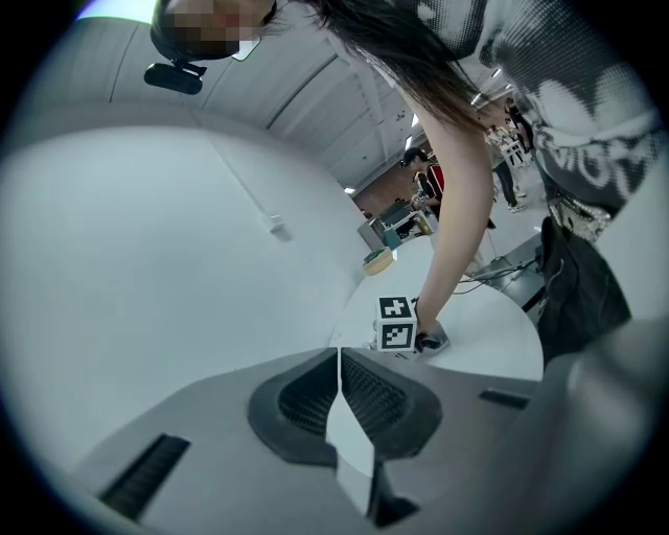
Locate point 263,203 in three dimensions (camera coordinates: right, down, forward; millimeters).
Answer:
(-397, -358, 795)

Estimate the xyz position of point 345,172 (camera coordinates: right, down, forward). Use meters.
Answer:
(0.299, -2.882, 4.361)

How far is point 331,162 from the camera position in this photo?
3284mm

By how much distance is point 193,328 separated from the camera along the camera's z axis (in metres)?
0.321

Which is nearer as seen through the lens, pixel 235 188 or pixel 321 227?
pixel 235 188

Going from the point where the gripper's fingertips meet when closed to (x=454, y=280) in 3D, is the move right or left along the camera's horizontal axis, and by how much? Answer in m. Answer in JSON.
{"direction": "right", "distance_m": 0.193}

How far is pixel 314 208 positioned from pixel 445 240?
116.6cm

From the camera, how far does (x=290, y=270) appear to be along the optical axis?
70.5 cm

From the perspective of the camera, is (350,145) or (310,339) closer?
(310,339)

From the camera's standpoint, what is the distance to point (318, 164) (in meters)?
2.241

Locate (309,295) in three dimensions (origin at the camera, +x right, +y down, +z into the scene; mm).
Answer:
(-119, 128, 720)

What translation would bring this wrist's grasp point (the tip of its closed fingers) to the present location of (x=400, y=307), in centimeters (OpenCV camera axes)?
(10.6, 1.7, 15.0)

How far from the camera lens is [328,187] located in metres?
1.930

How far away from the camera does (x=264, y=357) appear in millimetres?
429

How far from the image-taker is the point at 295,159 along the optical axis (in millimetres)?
1574

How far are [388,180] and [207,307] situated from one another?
5.438 metres

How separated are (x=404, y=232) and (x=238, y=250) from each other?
10.475ft

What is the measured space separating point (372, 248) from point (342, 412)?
1.670 meters

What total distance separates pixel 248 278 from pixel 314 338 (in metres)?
0.347

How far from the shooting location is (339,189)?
7.550ft

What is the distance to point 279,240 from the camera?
74.9 cm

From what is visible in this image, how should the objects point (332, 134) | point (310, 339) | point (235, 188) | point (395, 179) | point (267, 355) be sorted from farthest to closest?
point (395, 179), point (332, 134), point (235, 188), point (310, 339), point (267, 355)

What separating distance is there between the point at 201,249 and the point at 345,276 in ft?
2.667

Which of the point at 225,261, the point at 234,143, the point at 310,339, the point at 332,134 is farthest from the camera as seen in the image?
the point at 332,134

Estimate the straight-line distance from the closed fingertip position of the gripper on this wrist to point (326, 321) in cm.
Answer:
63.4

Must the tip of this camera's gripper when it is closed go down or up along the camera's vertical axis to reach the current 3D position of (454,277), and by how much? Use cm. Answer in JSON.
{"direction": "up", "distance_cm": 3.7}

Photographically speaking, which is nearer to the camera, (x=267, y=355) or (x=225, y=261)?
(x=267, y=355)
